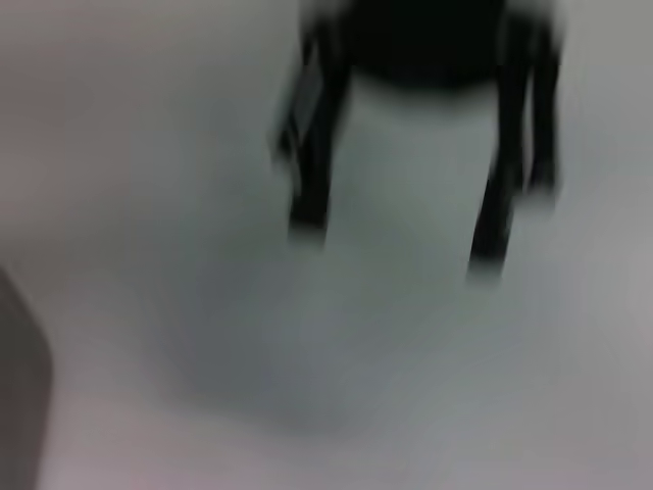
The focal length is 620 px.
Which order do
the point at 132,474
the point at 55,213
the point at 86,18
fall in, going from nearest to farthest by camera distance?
the point at 132,474, the point at 55,213, the point at 86,18

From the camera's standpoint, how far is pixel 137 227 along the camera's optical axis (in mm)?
314

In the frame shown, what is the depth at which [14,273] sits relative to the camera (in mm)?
302

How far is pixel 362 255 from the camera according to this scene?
314 millimetres

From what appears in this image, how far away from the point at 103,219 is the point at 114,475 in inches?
4.84

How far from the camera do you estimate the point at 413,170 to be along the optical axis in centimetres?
33.5

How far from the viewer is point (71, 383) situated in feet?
0.922

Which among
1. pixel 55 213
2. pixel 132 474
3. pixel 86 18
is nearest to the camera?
pixel 132 474

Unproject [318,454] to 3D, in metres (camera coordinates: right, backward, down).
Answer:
(0.000, -0.274, 0.090)

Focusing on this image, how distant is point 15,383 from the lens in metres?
0.237

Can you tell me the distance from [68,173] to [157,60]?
84 millimetres

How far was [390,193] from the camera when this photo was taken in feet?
1.078

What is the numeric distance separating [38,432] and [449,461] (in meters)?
0.176

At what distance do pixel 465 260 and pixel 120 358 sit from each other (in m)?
0.173

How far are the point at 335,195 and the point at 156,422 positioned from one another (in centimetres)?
14.2

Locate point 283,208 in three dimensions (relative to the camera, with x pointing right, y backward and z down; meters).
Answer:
(-0.019, -0.322, -0.021)

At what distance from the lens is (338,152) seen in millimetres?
337

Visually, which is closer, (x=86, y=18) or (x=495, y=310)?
(x=495, y=310)

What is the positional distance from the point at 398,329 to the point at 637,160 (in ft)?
0.548

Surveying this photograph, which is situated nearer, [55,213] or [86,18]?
[55,213]

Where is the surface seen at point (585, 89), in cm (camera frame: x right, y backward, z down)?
(15.3, -36.1, -9.2)

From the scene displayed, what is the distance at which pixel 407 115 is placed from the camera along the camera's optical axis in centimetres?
34.9

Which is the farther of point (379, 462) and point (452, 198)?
point (452, 198)
